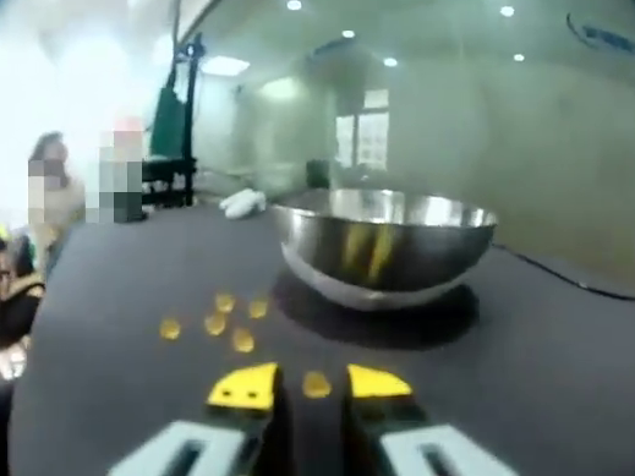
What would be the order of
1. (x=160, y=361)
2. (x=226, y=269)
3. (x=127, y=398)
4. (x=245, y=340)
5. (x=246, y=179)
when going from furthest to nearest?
(x=246, y=179)
(x=226, y=269)
(x=245, y=340)
(x=160, y=361)
(x=127, y=398)

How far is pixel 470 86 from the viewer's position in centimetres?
42.6

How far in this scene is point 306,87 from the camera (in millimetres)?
783

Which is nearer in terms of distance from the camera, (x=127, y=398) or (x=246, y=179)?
(x=127, y=398)

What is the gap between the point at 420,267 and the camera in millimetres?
142

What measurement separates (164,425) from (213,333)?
0.087 meters

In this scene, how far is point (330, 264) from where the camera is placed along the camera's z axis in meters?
0.160

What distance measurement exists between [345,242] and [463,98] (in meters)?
0.538

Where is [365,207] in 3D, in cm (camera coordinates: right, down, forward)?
(5.5, -3.6, 29.5)

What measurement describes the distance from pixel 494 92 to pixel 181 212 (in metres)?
0.856

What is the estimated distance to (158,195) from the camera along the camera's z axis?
1478 mm

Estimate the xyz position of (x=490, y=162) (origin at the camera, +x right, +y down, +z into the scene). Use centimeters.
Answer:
(36.9, -16.6, 44.5)

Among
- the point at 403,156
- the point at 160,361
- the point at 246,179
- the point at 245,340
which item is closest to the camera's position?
the point at 160,361

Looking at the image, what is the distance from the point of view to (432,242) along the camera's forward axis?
134 millimetres

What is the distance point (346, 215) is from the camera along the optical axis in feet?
0.938

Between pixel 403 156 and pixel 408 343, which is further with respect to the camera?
pixel 403 156

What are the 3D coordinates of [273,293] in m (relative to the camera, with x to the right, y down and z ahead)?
(-0.042, 0.053, 0.240)

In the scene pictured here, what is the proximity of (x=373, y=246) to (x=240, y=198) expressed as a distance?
592mm

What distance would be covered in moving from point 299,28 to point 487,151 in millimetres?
797

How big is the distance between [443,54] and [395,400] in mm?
677

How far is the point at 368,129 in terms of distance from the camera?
2.146 ft

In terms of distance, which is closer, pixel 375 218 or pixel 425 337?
pixel 425 337

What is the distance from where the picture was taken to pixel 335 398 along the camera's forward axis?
12.0 centimetres
